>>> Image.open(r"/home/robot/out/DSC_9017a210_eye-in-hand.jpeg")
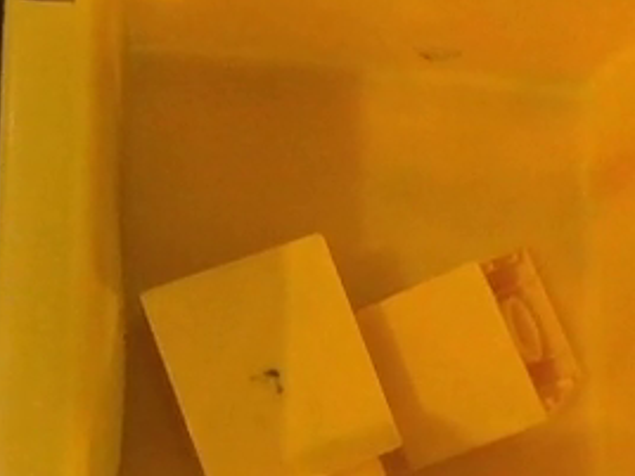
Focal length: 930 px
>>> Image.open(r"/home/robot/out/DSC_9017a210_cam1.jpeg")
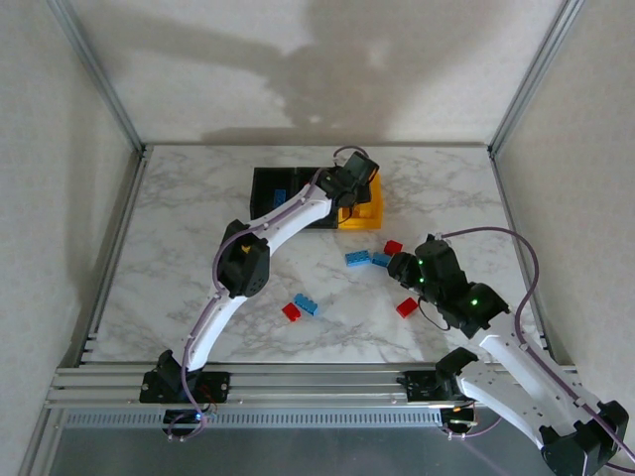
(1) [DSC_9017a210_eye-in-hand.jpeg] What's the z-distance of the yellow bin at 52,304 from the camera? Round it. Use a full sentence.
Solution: The range from the camera to the yellow bin at 52,304 is 4 in.
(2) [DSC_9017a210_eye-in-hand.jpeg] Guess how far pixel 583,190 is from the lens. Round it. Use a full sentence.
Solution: The camera is separated from pixel 583,190 by 8 in.
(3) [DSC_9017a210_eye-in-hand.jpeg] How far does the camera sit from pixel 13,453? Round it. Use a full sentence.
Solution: Relative to the camera, pixel 13,453 sits at a depth of 4 in.
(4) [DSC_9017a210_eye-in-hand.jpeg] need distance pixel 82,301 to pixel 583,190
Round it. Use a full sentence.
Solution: The distance of pixel 82,301 from pixel 583,190 is about 5 in.
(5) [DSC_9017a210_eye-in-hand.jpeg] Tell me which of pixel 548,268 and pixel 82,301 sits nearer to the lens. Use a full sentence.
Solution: When pixel 548,268 and pixel 82,301 are compared by distance to the camera, the closer is pixel 82,301.
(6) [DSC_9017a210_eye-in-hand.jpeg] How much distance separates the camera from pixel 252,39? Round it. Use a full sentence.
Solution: The camera is separated from pixel 252,39 by 7 in.
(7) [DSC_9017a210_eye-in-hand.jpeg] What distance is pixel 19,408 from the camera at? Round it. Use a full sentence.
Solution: The z-distance from the camera to pixel 19,408 is 4 in.
